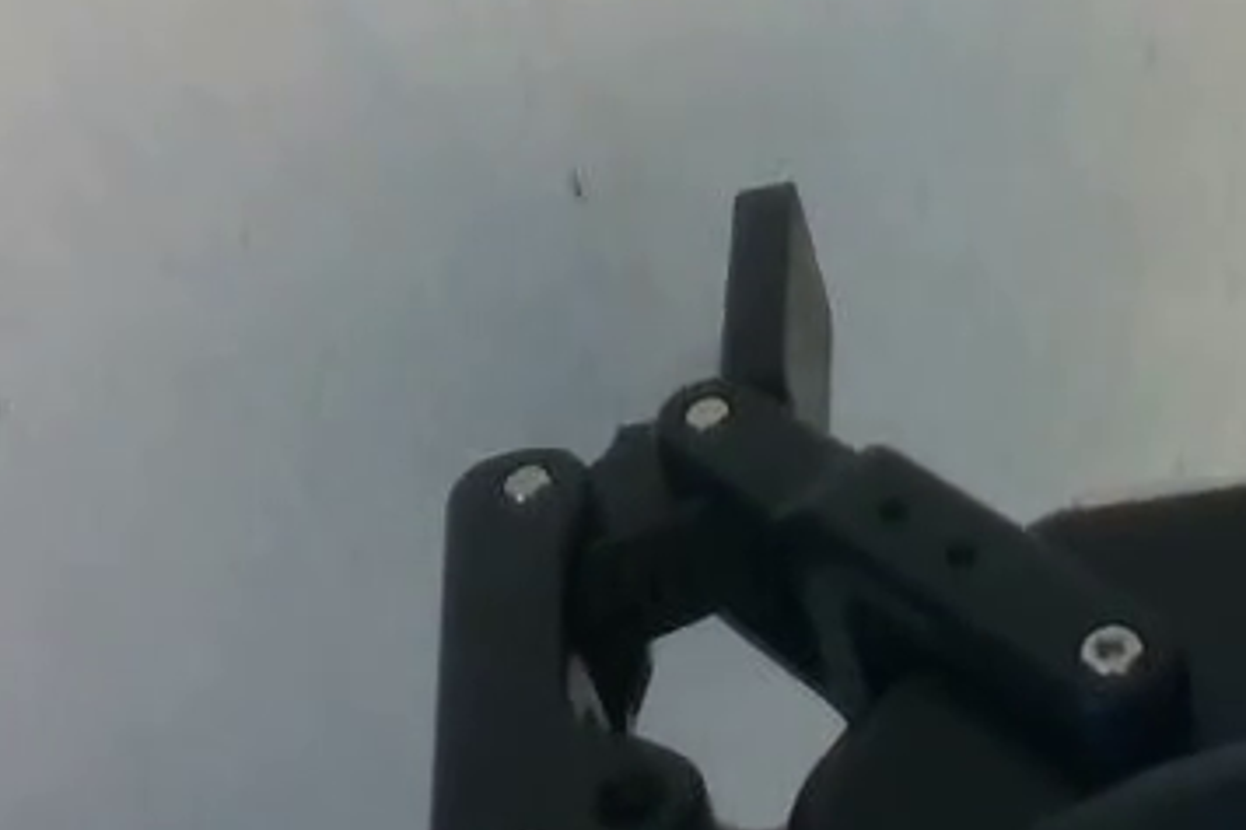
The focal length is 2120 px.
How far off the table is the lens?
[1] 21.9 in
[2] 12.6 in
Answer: [2] 12.6 in
